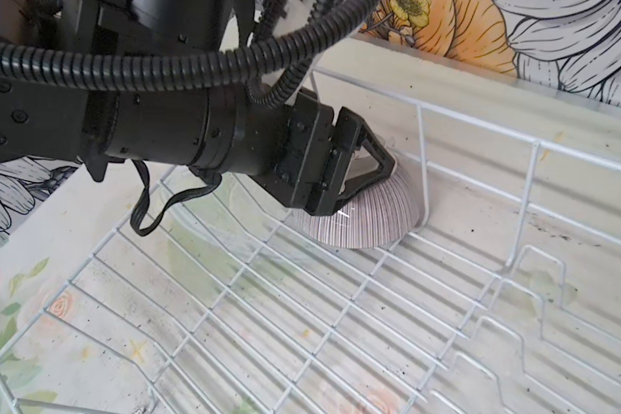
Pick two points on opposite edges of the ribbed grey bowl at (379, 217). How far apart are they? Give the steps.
Real size: about 9.1 cm
Edges: (316, 240), (416, 193)
Size in pixels = sqrt((416 - 316)^2 + (240 - 193)^2) = 110 px
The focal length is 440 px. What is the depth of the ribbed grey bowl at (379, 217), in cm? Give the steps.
Distance from the camera = focal length * real size / size in pixels = 440 * 9.1 / 110 = 36.4 cm
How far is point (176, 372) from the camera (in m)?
0.41
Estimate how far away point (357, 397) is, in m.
0.34
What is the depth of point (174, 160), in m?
0.25
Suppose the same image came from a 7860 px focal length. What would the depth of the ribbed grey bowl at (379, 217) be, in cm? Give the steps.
Distance from the camera = focal length * real size / size in pixels = 7860 * 9.1 / 110 = 650.2 cm
